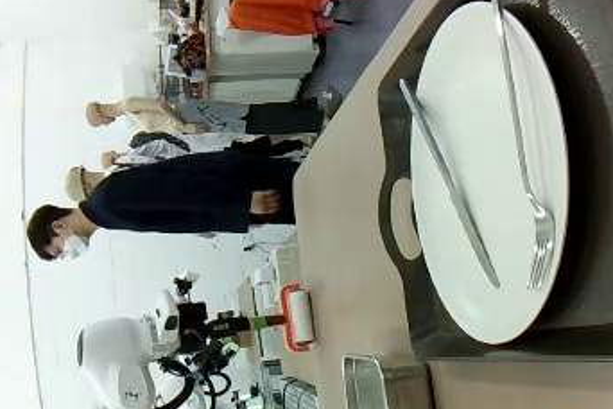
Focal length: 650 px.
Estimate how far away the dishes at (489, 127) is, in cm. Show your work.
Actual size ≈ 25.4 cm
Edge pixels: (489, 4), (489, 341)
Size in pixels = 341 - 4 = 337 px
Distance from the camera = focal length × actual size / size in pixels = 650 × 25.4 / 337 = 49.0 cm
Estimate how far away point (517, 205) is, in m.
0.454
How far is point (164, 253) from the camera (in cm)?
445.0
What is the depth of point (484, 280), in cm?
51.3
